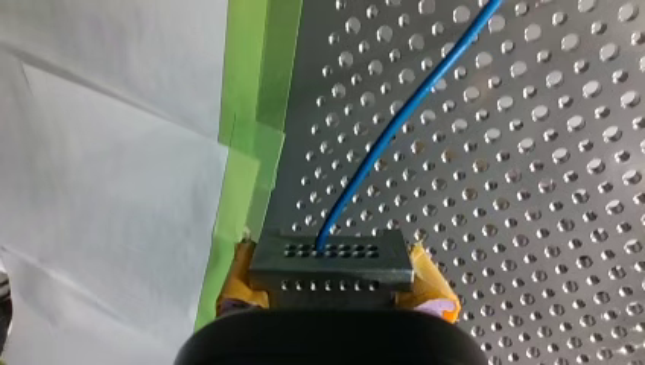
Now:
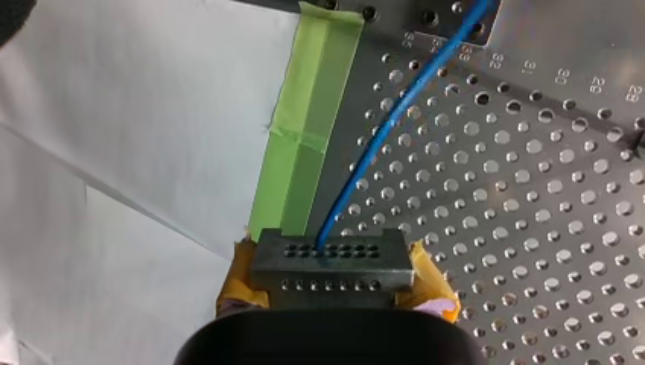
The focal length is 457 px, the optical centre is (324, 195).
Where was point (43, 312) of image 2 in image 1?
[15, 213]
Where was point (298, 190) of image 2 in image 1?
[278, 43]
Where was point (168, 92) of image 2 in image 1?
out of view
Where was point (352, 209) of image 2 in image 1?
[344, 59]
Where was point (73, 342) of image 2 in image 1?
[56, 240]
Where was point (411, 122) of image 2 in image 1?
out of view
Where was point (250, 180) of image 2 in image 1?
[218, 36]
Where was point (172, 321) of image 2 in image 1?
[157, 208]
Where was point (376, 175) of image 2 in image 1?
[371, 13]
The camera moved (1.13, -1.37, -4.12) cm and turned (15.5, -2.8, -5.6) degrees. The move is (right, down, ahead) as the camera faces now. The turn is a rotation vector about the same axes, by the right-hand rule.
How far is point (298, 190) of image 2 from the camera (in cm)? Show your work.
In image 1: (278, 43)
Lens distortion: small
With the camera's turn undone = (278, 43) rotated by (-15.5, 2.8, 5.6) degrees = (311, 170)
Shift in y = 170 − 190 = -20 px
Pixels from centre = 170 − 195 = -25 px
Depth = (focal length × move down − pixels from centre × move ahead) / shift = (457 × (-1.37) − (-25) × (-4.12)) / (-20) = (-626.09 − 103) / (-20) = -729.09 / (-20) = 36.5 cm
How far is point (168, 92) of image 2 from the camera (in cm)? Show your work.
In image 1: out of view, so can't triangulate
Depth ≈ 40.0 cm
